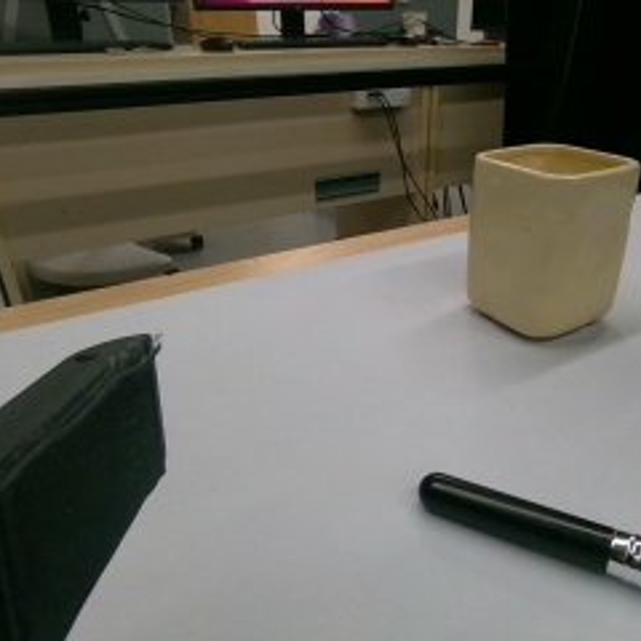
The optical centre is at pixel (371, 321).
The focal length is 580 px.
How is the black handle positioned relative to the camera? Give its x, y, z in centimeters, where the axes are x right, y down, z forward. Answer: (6.4, 8.2, 22.8)
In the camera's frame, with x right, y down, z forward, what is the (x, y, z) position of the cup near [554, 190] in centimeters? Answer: (10.4, -7.4, 33.1)
